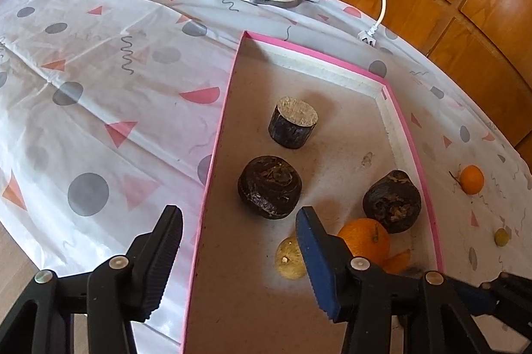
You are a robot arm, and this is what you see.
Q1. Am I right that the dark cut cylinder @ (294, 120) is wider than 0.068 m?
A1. no

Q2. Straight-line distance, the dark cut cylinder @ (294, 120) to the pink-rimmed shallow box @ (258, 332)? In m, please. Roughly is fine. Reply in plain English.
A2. Estimated: 0.15 m.

